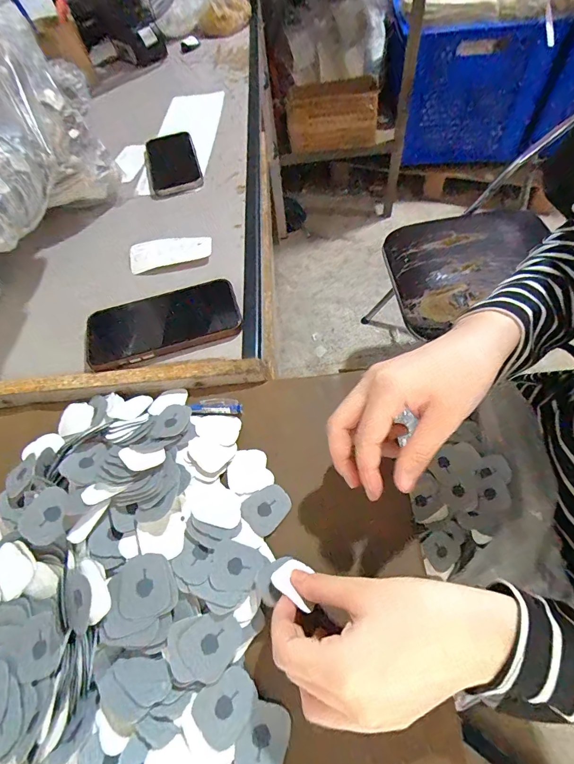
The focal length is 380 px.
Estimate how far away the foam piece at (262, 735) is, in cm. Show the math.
Endpoints: (260, 698), (260, 763)
Actual size: about 4.1 cm
Size in pixels = 763 - 698 = 65 px
Distance = focal length * actual size / size in pixels = 380 * 4.1 / 65 = 24.0 cm
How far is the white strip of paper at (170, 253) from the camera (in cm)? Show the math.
Endpoints: (129, 261), (212, 242)
Actual size: about 10.8 cm
Size in pixels = sqrt((212 - 129)^2 + (261 - 242)^2) = 85 px
Distance = focal length * actual size / size in pixels = 380 * 10.8 / 85 = 48.3 cm
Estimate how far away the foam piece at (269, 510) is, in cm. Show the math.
Endpoints: (249, 525), (287, 493)
Actual size: about 4.1 cm
Size in pixels = sqrt((287 - 249)^2 + (525 - 493)^2) = 50 px
Distance = focal length * actual size / size in pixels = 380 * 4.1 / 50 = 31.2 cm
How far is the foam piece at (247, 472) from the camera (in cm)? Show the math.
Endpoints: (226, 475), (273, 475)
Actual size: about 4.1 cm
Size in pixels = 273 - 226 = 47 px
Distance = focal length * actual size / size in pixels = 380 * 4.1 / 47 = 33.1 cm
